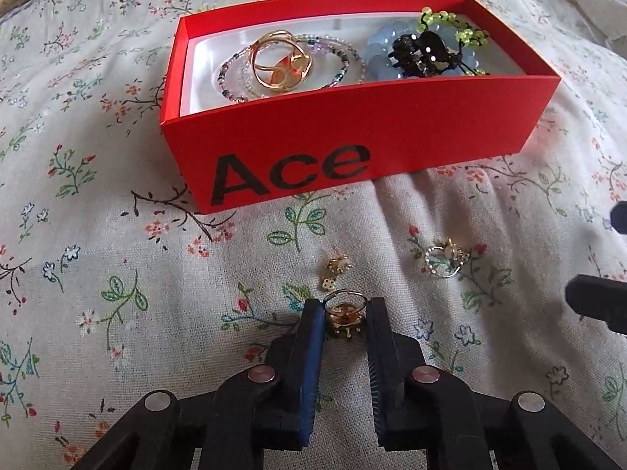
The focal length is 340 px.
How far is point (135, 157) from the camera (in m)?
0.152
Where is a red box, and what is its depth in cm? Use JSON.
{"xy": [250, 152], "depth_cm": 12.4}
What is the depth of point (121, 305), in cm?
11.2
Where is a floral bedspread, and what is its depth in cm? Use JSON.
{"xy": [114, 293], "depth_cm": 11.3}
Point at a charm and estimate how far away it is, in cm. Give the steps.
Pixel: (449, 256)
Endpoints: (429, 246), (458, 271)
Size in pixels = sqrt((458 - 429)^2 + (271 - 246)^2) = 38 px
Actual size ≈ 1.7 cm
Depth = focal length * actual size / size in pixels = 340 * 1.7 / 38 = 15.2 cm
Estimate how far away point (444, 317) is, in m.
0.129
